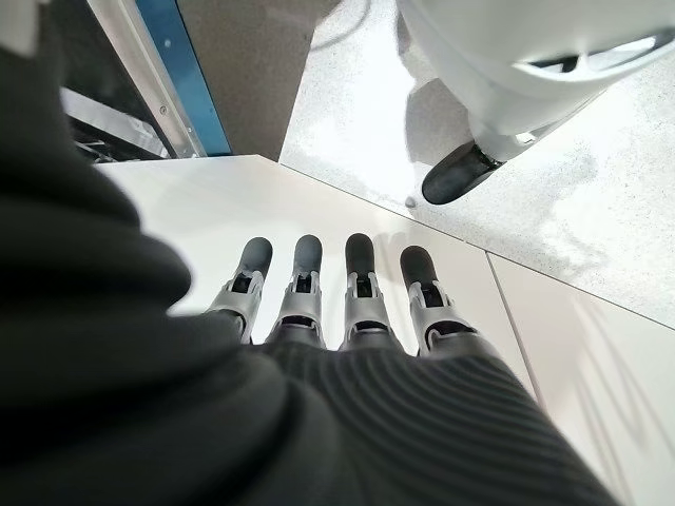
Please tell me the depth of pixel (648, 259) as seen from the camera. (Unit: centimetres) About 43.9 cm from the camera.
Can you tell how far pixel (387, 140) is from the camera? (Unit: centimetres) Approximately 52.7 cm.
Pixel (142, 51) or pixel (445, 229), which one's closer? Pixel (142, 51).
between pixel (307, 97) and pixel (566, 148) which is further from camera Farther: pixel (307, 97)
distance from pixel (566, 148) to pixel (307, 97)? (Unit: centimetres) My estimate is 40.5 cm.
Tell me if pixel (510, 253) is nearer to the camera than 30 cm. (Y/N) N
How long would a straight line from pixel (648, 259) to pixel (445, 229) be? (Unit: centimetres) Close to 27.9 cm.
